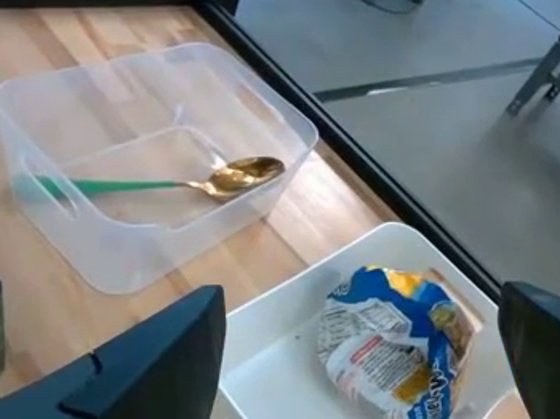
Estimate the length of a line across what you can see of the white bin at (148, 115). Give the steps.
Real span ≈ 15.7 cm
Edge pixels: (106, 63), (214, 244)
Span in the image = √((214 - 106)² + (244 - 63)²) = 211 px
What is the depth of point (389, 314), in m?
0.305
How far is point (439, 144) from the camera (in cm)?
244.4
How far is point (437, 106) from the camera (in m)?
2.699
